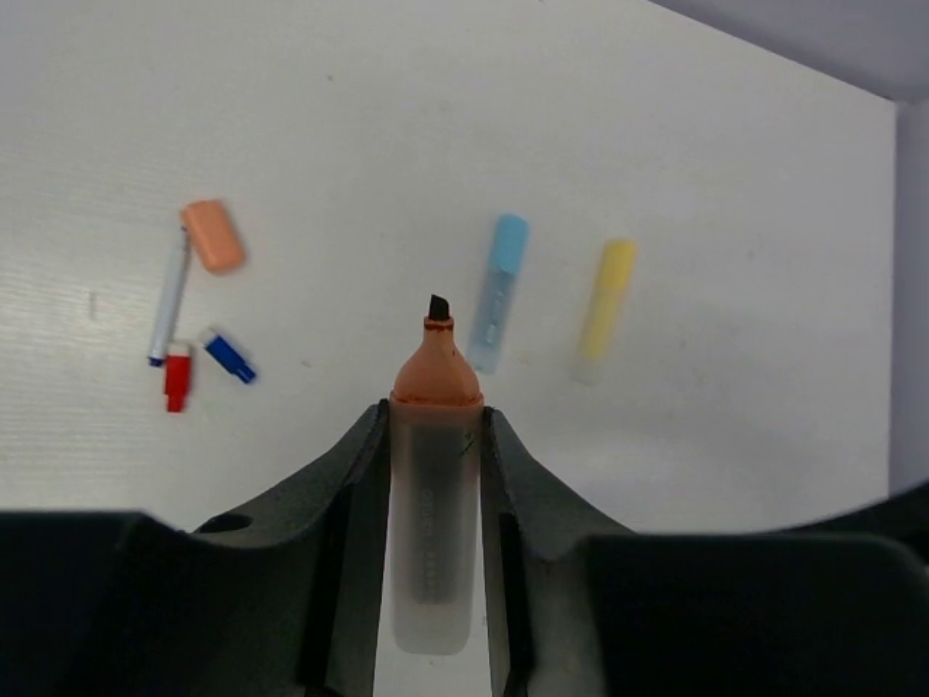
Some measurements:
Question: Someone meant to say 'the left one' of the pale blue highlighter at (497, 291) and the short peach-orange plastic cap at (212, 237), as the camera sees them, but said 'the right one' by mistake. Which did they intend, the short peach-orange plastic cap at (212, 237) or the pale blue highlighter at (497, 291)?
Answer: The short peach-orange plastic cap

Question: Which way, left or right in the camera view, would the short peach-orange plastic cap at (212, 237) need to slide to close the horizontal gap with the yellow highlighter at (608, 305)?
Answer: Right

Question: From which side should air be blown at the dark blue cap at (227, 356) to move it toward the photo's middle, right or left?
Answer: Left

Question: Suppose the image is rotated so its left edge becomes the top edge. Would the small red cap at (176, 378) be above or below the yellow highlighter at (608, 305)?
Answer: Above

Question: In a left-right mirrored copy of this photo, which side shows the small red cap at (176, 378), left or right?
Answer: Right

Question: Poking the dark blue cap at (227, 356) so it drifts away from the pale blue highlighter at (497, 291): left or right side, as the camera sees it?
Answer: Right

